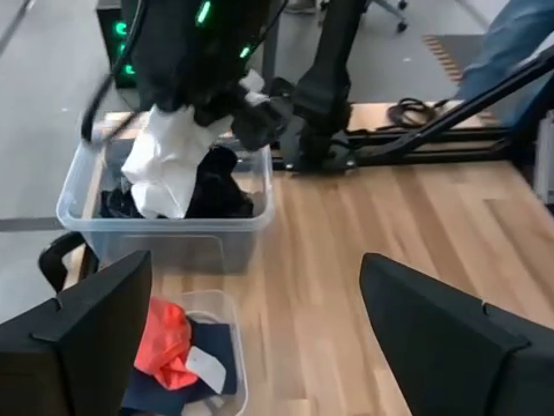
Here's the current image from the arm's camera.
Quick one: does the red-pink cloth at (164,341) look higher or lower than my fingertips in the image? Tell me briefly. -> In the image, the red-pink cloth at (164,341) appears lower than the fingertips.
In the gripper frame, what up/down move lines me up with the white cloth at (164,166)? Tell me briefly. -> Move the gripper 4 cm down.
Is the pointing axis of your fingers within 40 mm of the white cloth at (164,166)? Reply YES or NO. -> NO
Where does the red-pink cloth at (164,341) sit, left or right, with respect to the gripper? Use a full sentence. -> In this image, the red-pink cloth at (164,341) sits on the gripper's left.
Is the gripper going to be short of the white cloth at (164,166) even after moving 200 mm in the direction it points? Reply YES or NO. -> YES
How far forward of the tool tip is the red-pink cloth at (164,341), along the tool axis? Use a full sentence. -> Moving straight along its axis, the tool tip reaches the level of the red-pink cloth at (164,341) after 23 cm.
